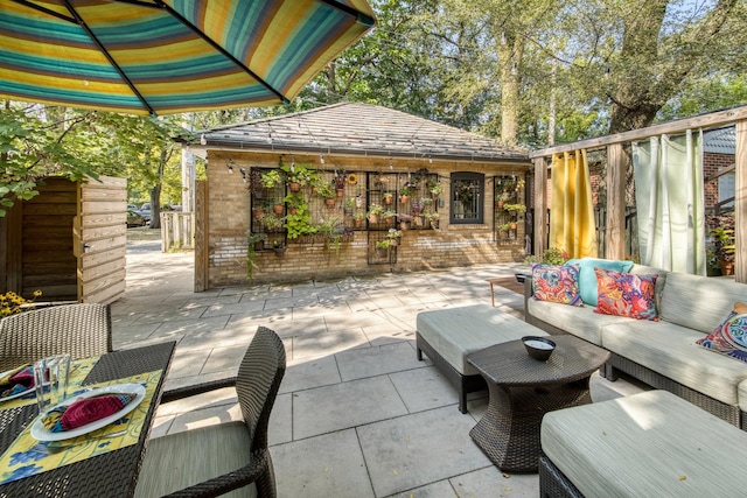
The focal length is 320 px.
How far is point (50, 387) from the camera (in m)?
1.378
